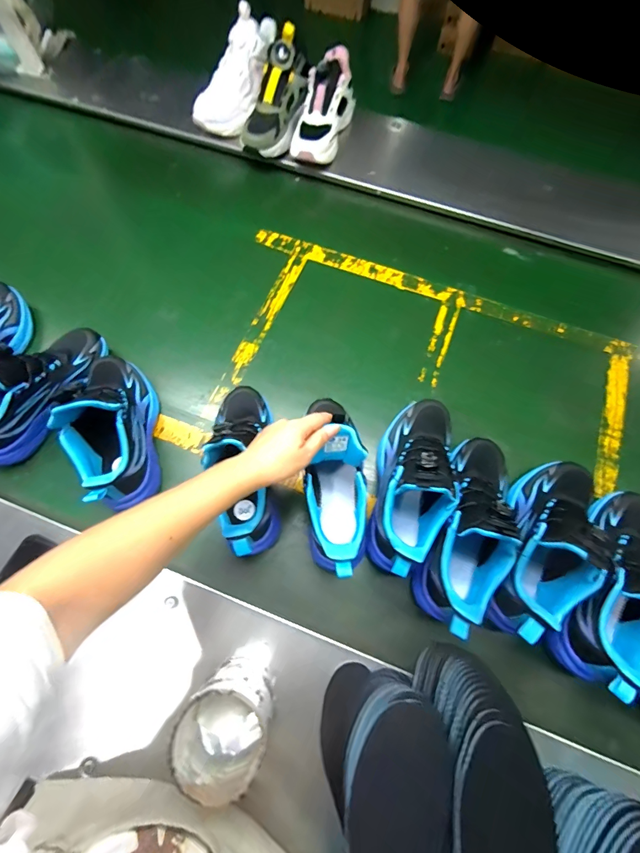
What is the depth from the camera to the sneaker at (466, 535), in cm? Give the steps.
Edge pixels: (498, 446), (440, 621)
True span parallel to the image plane ~ 23.2 cm
Span in pixels = sqrt((498 - 440)**2 + (621 - 446)**2) = 184 px
Focal length ~ 360 px
Depth = focal length * true span / span in pixels = 360 * 23.2 / 184 = 45.4 cm
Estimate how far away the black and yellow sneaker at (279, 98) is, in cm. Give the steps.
Edge pixels: (293, 23), (250, 151)
True span parallel to the image plane ~ 28.3 cm
Span in pixels = sqrt((293 - 250)**2 + (151 - 23)**2) = 135 px
Depth = focal length * true span / span in pixels = 360 * 28.3 / 135 = 75.5 cm
